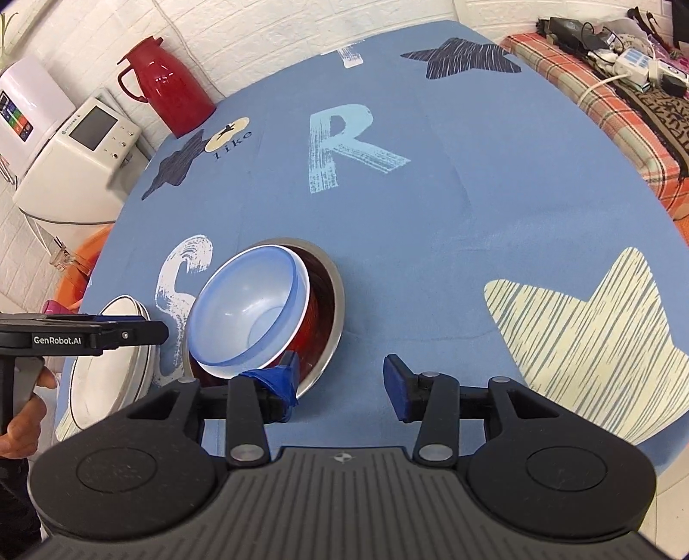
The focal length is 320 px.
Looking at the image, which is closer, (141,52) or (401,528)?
(401,528)

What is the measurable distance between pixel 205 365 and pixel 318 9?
81.9cm

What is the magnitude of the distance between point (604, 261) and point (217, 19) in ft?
2.989

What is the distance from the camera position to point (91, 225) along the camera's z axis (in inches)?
30.70

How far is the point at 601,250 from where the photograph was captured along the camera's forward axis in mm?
199

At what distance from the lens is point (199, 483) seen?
0.045 metres

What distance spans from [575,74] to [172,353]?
2.796ft

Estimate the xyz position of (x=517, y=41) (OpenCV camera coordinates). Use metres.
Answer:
(0.455, -0.630, 0.576)

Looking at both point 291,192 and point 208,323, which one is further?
point 291,192

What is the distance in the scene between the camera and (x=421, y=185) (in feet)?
0.991

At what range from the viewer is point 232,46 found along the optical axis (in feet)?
2.088

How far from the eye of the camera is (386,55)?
0.528 m

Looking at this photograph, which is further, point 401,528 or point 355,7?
point 355,7

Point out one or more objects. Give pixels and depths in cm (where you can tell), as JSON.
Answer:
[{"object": "red thermos jug", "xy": [166, 88], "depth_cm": 61.1}, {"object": "white appliance", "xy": [76, 164]}]

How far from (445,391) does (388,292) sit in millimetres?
172

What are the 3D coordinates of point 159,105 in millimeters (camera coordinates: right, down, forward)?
(-479, -455, 641)

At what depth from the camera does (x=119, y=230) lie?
560 mm

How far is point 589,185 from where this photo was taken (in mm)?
229
